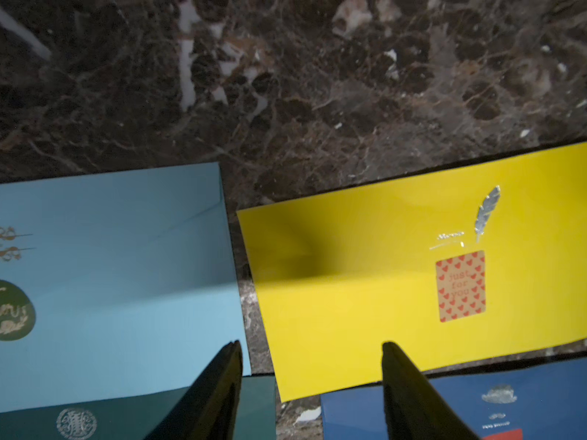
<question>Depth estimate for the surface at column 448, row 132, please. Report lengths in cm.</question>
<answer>Roughly 11.1 centimeters.</answer>
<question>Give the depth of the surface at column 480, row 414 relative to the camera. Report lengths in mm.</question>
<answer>Roughly 152 millimeters.</answer>
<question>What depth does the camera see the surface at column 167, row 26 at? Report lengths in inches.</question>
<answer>Roughly 3.9 inches.</answer>
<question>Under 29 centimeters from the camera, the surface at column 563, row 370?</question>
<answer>Yes.</answer>
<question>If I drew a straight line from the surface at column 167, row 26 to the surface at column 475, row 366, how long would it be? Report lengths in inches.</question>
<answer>Roughly 8.9 inches.</answer>
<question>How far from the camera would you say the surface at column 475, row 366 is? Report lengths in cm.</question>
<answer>Roughly 14.4 centimeters.</answer>
